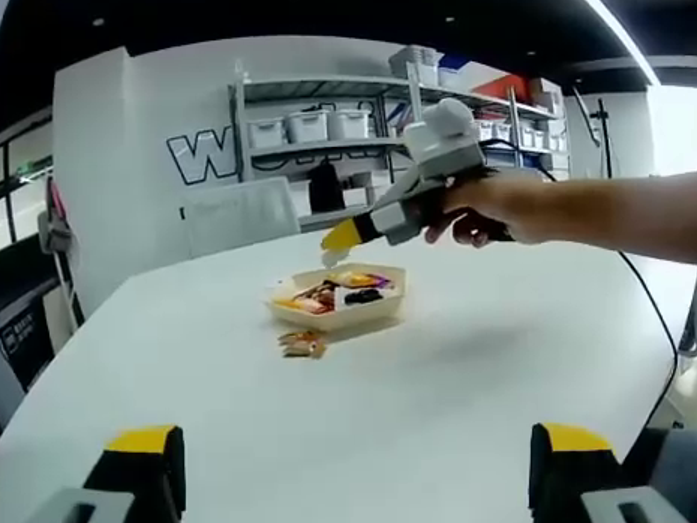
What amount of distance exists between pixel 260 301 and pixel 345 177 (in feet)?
8.386

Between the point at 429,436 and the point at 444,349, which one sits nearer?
the point at 429,436

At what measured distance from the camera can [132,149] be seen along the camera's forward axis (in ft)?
6.800

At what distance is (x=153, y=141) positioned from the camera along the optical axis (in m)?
2.188

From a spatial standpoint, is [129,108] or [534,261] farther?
[129,108]

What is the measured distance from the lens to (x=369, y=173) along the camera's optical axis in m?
2.722

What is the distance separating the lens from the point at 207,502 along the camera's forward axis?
0.150m

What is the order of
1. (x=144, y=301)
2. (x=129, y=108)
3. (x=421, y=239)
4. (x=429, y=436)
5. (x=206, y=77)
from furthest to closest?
(x=206, y=77)
(x=129, y=108)
(x=421, y=239)
(x=144, y=301)
(x=429, y=436)

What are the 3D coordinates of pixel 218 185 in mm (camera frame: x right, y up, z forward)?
(-1131, 682, 2546)

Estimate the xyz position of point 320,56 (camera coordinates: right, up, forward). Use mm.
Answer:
(-293, 2085, 2707)

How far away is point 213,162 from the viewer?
2.499m

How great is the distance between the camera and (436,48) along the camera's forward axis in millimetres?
3160

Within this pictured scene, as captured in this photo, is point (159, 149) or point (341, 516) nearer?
point (341, 516)

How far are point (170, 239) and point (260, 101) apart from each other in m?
1.431

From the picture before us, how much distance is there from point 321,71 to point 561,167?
11.851 ft

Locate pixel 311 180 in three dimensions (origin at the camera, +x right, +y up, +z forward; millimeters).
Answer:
(-324, 705, 2679)

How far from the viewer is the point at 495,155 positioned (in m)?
3.345

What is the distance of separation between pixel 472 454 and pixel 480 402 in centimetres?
5.7

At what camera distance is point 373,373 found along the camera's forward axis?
11.36 inches

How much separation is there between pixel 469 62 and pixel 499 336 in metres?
4.331

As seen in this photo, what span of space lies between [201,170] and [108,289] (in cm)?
128.7

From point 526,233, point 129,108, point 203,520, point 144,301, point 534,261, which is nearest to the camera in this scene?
point 203,520

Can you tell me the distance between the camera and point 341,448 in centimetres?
19.9
